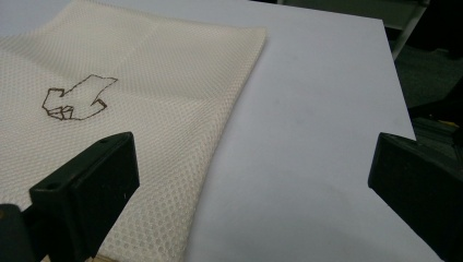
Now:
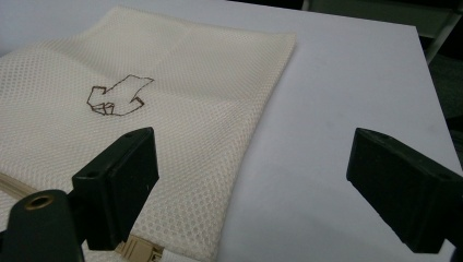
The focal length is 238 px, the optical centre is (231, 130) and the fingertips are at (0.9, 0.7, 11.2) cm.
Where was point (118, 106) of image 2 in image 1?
[78, 109]
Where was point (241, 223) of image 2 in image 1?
[210, 230]
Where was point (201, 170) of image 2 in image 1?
[165, 177]
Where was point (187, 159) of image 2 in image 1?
[151, 165]
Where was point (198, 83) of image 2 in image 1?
[164, 82]
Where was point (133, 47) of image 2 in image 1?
[96, 44]
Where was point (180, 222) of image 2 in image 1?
[142, 234]
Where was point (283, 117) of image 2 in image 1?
[252, 116]
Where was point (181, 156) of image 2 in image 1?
[145, 162]
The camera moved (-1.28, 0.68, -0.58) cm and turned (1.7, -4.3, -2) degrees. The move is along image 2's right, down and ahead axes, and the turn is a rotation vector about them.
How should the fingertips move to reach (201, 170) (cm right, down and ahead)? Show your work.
Same point in image 1: (165, 177)
Lens distortion: small
With the camera's turn undone = (165, 177) rotated by (-1.7, 4.3, 2) degrees = (182, 181)
Parallax in x = 182 − 201 = -19 px
Pixels from centre = 182 − 231 = -49 px
Depth = (focal length × move right − pixels from centre × move ahead) / parallax = (238 × (-1.28) − (-49) × (-0.58)) / (-19) = (-304.64 − 28.42) / (-19) = -333.06 / (-19) = 17.5 cm
Right of the camera = (x − centre x) × depth / focal length = (201 − 231) × 17.5 / 238 = -2.2 cm
Down from the camera = (y − centre y) × depth / focal length = (170 − 130) × 17.5 / 238 = 2.9 cm
From the fingertips = (right, down, depth) − fingertips = (-2.2, 2.9, 17.5) − (0.9, 0.7, 11.2) = (-3.1, 2.2, 6.3) cm
Would the fingertips close on that exact spot? no
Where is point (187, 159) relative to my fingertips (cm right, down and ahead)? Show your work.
Same point in image 1: (151, 165)
Lens distortion: small
With the camera's turn undone = (151, 165) rotated by (-1.7, 4.3, 2) degrees = (169, 169)
Parallax in x = 169 − 187 = -18 px
Pixels from centre = 169 − 231 = -62 px
Depth = (focal length × move right − pixels from centre × move ahead) / parallax = (238 × (-1.28) − (-62) × (-0.58)) / (-18) = (-304.64 − 35.96) / (-18) = -340.6 / (-18) = 18.9 cm
Right of the camera = (x − centre x) × depth / focal length = (187 − 231) × 18.9 / 238 = -3.5 cm
Down from the camera = (y − centre y) × depth / focal length = (159 − 130) × 18.9 / 238 = 2.3 cm
From the fingertips = (right, down, depth) − fingertips = (-3.5, 2.3, 18.9) − (0.9, 0.7, 11.2) = (-4.4, 1.6, 7.7) cm
Would the fingertips close on that exact spot? no
